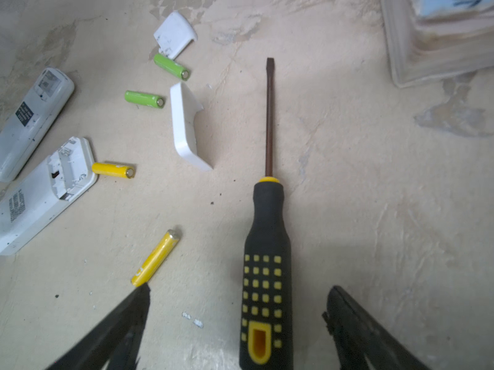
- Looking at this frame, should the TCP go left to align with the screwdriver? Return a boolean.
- false
